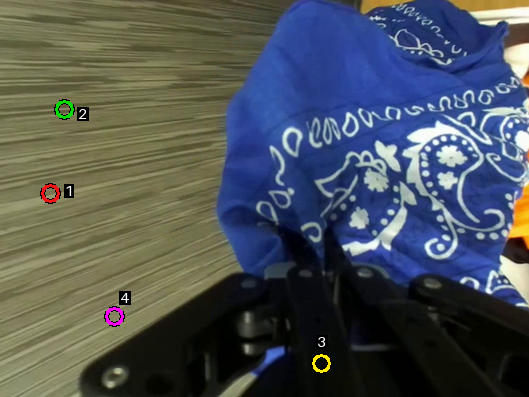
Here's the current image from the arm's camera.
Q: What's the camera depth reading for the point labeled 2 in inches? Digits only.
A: 15.8
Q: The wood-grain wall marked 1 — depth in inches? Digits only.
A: 15.8
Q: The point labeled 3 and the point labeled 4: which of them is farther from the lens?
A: point labeled 4
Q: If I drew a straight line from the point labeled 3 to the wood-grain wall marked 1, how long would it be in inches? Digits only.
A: 15.6
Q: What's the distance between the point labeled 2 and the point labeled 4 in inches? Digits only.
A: 9.8
